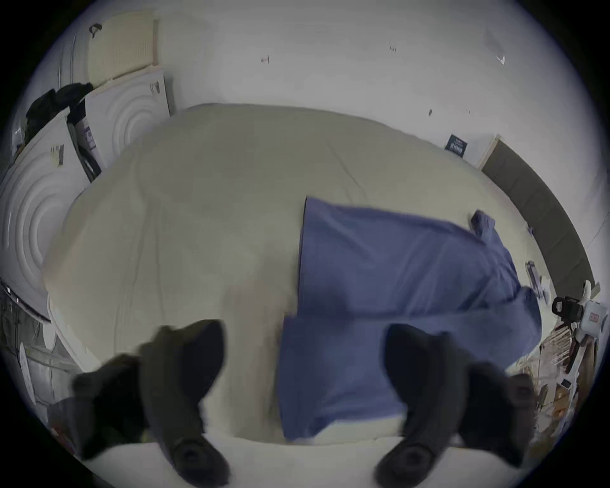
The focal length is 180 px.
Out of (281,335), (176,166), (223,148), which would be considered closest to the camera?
(281,335)

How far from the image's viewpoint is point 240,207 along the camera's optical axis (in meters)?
0.27

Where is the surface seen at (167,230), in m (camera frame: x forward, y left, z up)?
(0.233, 0.219, 0.022)

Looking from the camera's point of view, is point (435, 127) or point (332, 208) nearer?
point (332, 208)

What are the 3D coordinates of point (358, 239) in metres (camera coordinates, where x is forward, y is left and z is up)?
(0.262, -0.079, 0.008)

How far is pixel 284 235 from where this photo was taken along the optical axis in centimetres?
25.3

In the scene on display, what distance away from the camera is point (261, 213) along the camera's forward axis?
271 mm

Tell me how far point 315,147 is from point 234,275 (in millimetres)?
383

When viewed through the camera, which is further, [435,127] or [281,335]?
[435,127]

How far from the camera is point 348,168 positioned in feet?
1.26

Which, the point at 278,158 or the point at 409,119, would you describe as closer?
the point at 278,158

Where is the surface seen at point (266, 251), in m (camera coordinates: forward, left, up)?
(0.236, 0.051, -0.009)

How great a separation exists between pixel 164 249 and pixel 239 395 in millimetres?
220

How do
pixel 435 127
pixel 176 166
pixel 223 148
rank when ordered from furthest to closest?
pixel 435 127 > pixel 223 148 > pixel 176 166

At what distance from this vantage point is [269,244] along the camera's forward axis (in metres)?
0.24

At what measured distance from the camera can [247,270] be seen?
0.714 feet

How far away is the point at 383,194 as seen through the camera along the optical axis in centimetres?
34.4

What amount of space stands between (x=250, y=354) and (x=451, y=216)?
0.51 m

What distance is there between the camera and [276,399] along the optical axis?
5.54 inches

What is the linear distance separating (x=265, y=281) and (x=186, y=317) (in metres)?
0.11

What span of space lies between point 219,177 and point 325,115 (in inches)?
26.09

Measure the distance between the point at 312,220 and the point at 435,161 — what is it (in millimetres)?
693

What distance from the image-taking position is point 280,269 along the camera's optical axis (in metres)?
0.22
